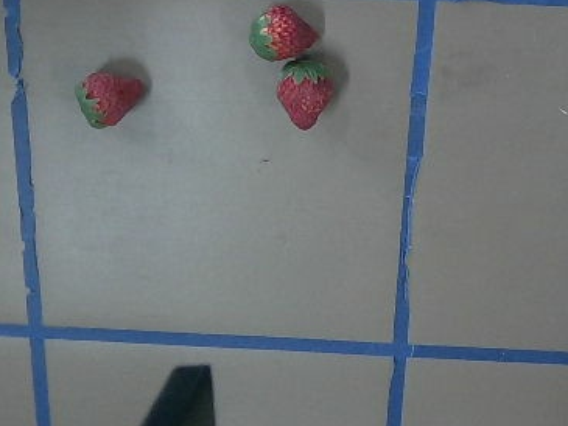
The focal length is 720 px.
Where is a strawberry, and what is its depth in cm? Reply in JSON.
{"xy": [304, 84], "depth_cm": 40.6}
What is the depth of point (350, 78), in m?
0.43
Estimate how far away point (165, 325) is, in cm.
48.0
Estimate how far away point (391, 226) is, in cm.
45.9
